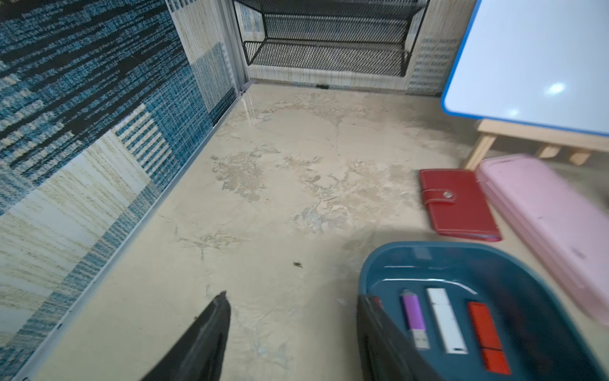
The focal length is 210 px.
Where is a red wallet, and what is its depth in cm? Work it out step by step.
Position in the image: (453, 196)
Edge pixels: (430, 217), (484, 195)
Span in the image = √((484 − 430)² + (217 − 195)²) = 58 px
Actual span ≈ 8.5 cm
Depth = focal length × actual span / span in the image = 210 × 8.5 / 58 = 30.8 cm
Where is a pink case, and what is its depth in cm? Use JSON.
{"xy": [517, 197], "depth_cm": 28.2}
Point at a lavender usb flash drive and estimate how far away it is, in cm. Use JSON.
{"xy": [409, 297], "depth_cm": 24.2}
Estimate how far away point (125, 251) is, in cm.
30.6
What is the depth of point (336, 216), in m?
0.319
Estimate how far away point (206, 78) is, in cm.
48.6
